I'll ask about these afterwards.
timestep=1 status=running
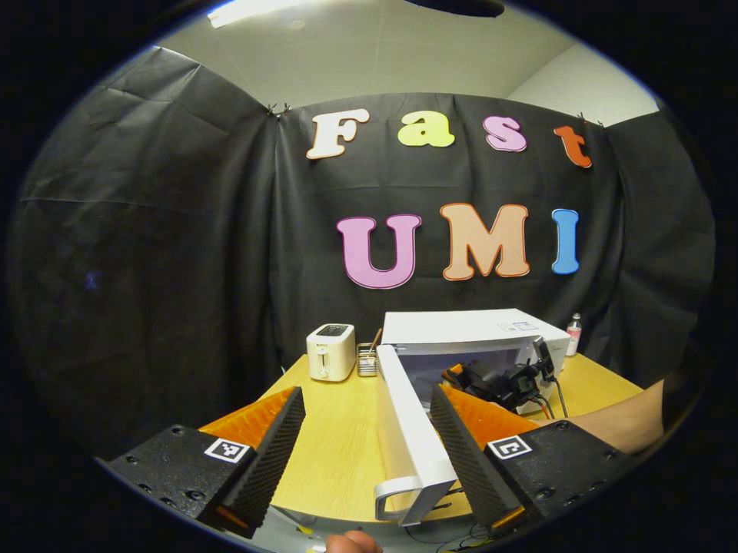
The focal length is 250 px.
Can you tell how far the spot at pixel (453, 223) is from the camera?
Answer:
80.5 centimetres.
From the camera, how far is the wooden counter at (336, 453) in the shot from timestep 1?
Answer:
35.3 centimetres.
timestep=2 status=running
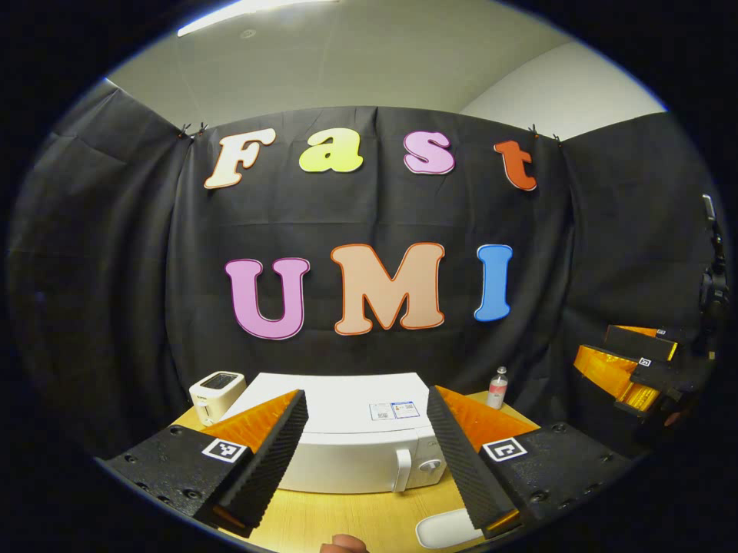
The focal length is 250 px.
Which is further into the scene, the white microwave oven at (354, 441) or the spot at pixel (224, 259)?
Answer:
The spot at pixel (224, 259).
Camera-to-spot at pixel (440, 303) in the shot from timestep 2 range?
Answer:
74.5 centimetres.
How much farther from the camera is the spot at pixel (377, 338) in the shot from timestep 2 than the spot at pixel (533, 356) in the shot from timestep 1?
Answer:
35.2 centimetres.
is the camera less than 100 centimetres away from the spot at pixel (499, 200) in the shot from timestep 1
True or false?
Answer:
True.
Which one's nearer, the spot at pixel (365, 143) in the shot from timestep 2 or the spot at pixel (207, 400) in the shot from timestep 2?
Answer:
The spot at pixel (207, 400) in the shot from timestep 2.
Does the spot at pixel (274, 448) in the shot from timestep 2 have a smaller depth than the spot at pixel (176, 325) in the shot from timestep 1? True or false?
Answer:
True.
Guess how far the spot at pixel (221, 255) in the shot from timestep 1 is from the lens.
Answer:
65.9 centimetres.
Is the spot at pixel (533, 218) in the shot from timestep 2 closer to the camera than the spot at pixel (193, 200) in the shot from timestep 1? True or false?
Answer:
False.
